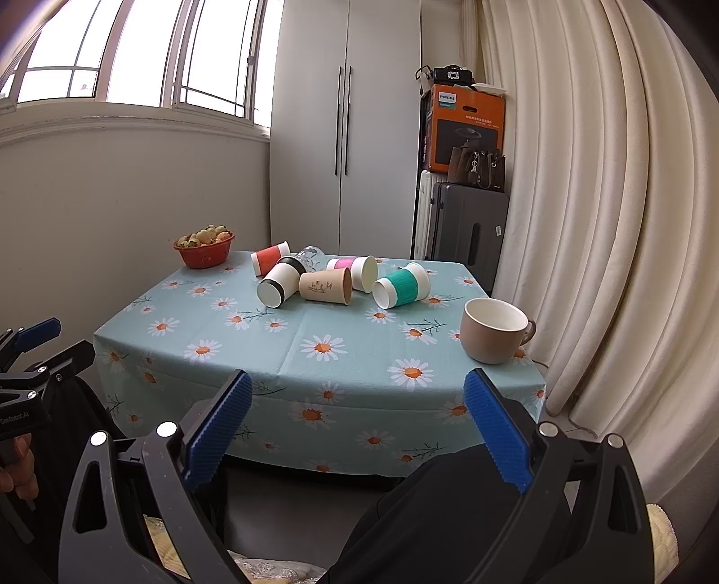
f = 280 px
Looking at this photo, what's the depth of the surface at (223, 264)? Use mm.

710 mm

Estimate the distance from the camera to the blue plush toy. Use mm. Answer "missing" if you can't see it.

missing

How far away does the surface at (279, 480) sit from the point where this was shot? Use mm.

565 mm

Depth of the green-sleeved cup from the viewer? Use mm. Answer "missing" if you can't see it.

492 mm

